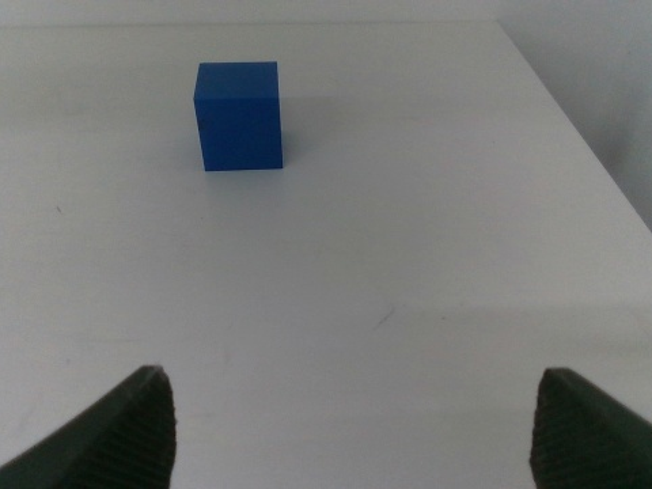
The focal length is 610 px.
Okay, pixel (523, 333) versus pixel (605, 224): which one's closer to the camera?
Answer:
pixel (523, 333)
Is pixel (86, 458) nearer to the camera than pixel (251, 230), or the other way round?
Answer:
pixel (86, 458)
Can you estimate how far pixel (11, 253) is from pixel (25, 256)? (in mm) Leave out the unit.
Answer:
9
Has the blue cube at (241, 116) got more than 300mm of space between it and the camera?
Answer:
Yes
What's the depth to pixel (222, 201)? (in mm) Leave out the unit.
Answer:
368
